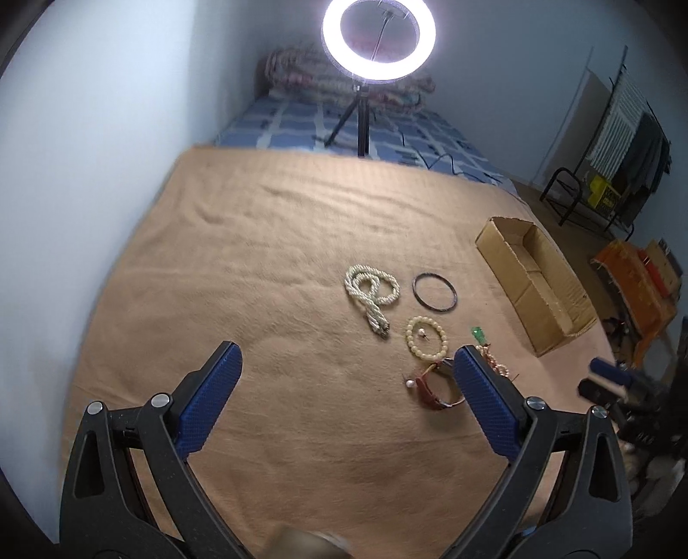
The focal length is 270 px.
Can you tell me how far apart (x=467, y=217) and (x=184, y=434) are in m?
0.593

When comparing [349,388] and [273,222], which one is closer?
[349,388]

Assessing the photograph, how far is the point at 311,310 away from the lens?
0.312 metres

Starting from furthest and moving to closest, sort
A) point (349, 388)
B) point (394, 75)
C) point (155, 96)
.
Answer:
point (394, 75) > point (155, 96) > point (349, 388)

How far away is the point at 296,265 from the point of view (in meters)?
0.353

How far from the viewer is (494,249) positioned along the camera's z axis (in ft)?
1.343

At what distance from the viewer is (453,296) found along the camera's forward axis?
368mm

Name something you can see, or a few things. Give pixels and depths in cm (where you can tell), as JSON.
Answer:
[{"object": "open cardboard box", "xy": [538, 284]}, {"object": "coiled pearl necklace", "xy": [372, 292]}, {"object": "white wall", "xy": [86, 171]}, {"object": "black chair", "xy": [567, 194]}, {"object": "tan blanket", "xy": [279, 258], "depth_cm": 35.5}, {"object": "brown-strap watch", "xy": [439, 387], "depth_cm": 27.2}]

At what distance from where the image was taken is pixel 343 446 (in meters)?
0.218

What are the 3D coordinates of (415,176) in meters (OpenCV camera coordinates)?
(0.172, -0.230, 0.600)

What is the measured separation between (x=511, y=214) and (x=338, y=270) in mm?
537

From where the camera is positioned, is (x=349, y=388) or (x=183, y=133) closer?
(x=349, y=388)

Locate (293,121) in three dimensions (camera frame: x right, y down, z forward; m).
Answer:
(-0.172, -0.506, 0.781)

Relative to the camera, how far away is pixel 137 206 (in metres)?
0.343

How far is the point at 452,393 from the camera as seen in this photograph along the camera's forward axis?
0.881 ft

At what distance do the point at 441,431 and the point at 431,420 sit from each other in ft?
0.059

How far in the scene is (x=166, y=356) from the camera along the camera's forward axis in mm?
233

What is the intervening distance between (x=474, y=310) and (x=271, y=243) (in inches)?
12.39
